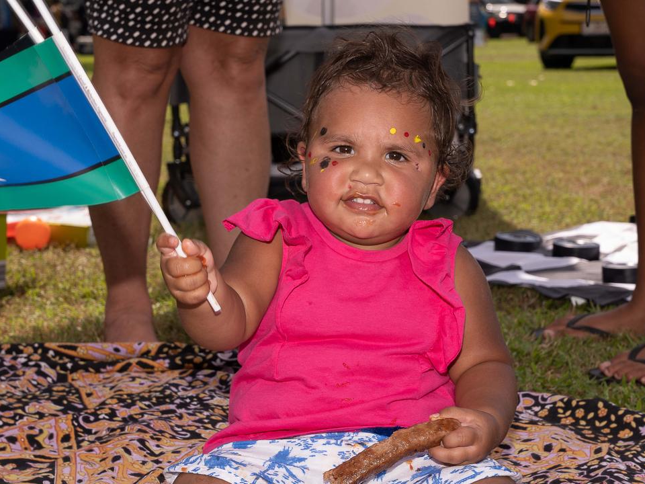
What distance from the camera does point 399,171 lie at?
72.0 inches

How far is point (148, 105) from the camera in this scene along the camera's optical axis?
2.87m

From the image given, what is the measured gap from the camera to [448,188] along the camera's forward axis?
2.16 m

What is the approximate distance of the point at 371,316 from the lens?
1.83m

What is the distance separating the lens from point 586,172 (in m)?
6.99

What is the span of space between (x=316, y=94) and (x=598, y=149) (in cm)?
659

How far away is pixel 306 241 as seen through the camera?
190 cm

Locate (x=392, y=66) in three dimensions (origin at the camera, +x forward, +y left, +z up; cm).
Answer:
(192, -13, 33)

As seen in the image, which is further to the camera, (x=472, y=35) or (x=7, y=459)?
(x=472, y=35)

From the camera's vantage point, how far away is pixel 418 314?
1.87m

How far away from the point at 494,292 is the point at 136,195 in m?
1.41

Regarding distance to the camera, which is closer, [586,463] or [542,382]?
[586,463]

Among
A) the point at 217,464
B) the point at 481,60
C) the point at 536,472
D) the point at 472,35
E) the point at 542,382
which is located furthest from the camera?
the point at 481,60

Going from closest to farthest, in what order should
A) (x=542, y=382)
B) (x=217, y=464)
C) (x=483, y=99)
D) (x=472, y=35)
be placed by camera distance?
(x=217, y=464)
(x=542, y=382)
(x=472, y=35)
(x=483, y=99)

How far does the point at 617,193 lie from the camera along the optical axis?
20.3 feet

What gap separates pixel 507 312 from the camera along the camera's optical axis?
11.4ft

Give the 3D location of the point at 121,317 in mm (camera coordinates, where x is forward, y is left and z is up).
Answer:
(2976, 590, -222)

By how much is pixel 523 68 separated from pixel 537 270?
15.1 meters

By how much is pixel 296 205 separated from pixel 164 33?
950 mm

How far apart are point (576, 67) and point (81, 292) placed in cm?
1584

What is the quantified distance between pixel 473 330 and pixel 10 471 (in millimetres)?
995

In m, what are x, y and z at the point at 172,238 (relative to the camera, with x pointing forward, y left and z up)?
(1.58, 0.23, 0.00)

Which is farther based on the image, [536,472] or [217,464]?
[536,472]
